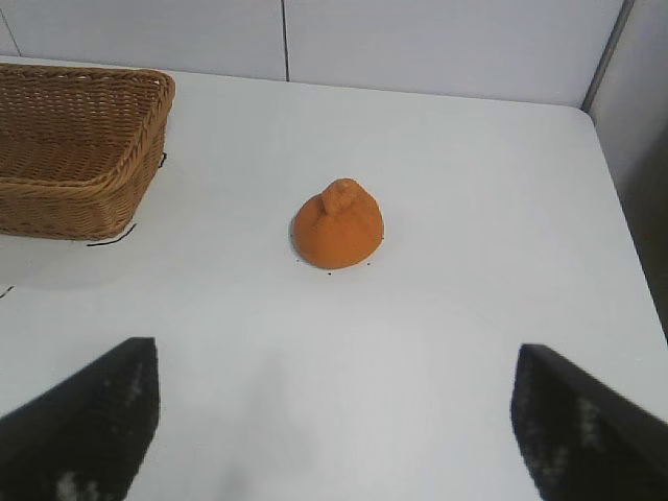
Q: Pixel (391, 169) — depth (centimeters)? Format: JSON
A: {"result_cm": 55.7}
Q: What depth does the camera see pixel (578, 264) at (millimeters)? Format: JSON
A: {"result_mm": 468}
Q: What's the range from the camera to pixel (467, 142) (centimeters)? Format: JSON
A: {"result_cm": 58.9}
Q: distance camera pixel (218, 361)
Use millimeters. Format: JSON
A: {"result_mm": 417}
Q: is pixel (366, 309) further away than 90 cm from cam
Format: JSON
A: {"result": false}
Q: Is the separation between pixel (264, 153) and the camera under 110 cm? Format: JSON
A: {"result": true}
